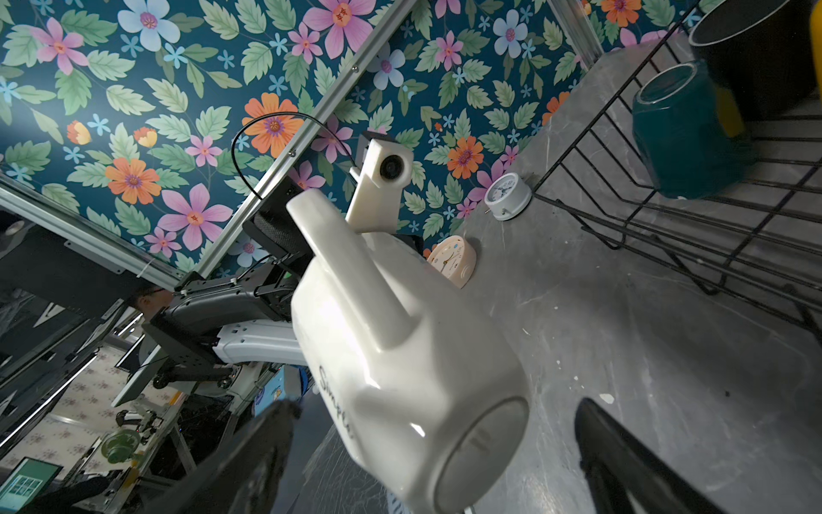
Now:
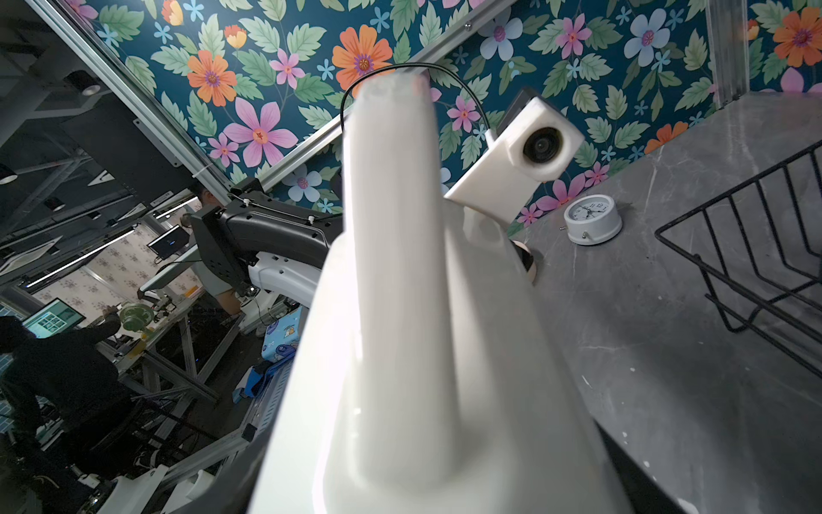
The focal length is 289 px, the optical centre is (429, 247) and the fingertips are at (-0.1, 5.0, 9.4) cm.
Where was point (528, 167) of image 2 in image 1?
[389, 184]
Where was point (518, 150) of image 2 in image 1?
[377, 176]
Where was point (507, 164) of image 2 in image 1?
[375, 188]
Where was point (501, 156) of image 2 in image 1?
[368, 184]
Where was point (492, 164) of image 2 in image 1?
[365, 191]
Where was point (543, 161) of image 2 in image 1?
[396, 176]
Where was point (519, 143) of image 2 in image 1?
[376, 172]
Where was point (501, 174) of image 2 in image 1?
[373, 195]
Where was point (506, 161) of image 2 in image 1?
[373, 186]
